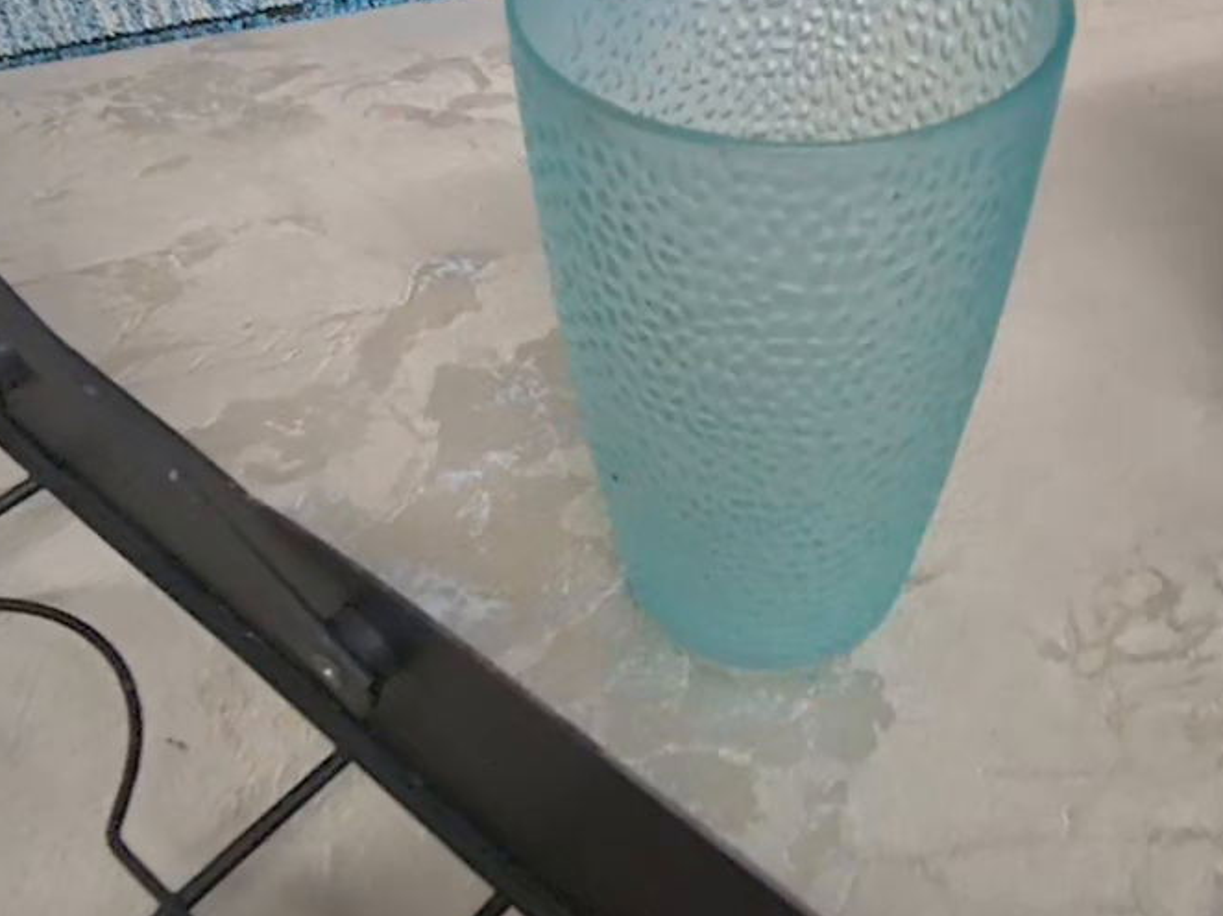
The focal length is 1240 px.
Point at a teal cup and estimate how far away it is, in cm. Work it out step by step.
Position in the image: (739, 355)
Opposite edges: (536, 203), (998, 319)
Size in pixels = √((998 - 536)² + (319 - 203)²) = 476 px
Physical size ≈ 6.7 cm
Distance from the camera = focal length · physical size / size in pixels = 1240 · 6.7 / 476 = 17.5 cm
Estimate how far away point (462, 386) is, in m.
0.272
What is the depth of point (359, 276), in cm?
29.7
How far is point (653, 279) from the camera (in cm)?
17.0
